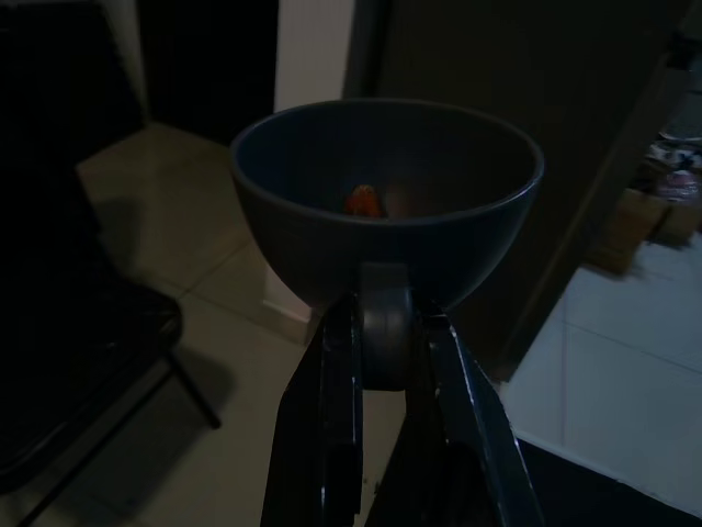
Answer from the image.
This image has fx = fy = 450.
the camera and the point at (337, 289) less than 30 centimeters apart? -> Yes.
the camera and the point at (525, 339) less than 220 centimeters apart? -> Yes.
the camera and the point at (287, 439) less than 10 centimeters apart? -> Yes.
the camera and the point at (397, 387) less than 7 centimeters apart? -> No.
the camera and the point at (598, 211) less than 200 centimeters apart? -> Yes.
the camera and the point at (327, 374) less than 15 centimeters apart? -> Yes.
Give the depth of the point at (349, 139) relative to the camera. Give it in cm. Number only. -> 18
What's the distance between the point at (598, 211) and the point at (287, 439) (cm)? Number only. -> 103
